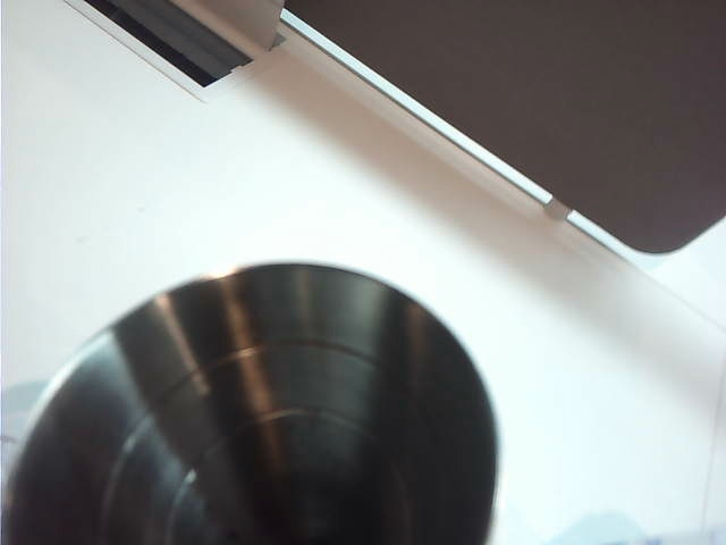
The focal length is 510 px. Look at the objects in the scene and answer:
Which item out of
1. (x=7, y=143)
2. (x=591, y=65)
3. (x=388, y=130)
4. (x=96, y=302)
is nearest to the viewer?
(x=96, y=302)

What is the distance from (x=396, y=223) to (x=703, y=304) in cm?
31.4

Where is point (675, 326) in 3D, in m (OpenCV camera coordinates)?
(0.277, 0.050, 0.470)

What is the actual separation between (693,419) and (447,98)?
0.340m

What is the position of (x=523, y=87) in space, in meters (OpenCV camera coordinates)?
(0.127, -0.151, 0.428)

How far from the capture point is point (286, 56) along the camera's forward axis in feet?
1.653

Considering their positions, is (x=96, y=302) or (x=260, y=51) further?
(x=260, y=51)

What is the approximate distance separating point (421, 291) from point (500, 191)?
15.7 cm

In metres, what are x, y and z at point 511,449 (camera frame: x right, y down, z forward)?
(0.096, 0.121, 0.352)

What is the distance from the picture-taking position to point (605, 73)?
38.6 centimetres

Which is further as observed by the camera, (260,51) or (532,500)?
(260,51)

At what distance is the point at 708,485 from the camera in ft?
1.264

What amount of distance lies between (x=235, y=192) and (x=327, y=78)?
0.178m

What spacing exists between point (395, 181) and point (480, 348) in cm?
16.6

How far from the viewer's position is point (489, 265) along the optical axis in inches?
17.30

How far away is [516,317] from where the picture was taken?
0.417 metres

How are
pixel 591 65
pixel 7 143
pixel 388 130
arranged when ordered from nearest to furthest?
1. pixel 7 143
2. pixel 591 65
3. pixel 388 130

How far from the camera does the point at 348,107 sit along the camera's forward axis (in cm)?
49.3

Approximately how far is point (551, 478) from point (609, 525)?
0.154ft

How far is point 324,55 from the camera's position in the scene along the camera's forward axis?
52.4 cm

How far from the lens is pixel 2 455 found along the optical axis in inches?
10.19

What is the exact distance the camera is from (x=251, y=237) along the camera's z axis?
37.9 centimetres

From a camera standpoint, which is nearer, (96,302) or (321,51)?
(96,302)
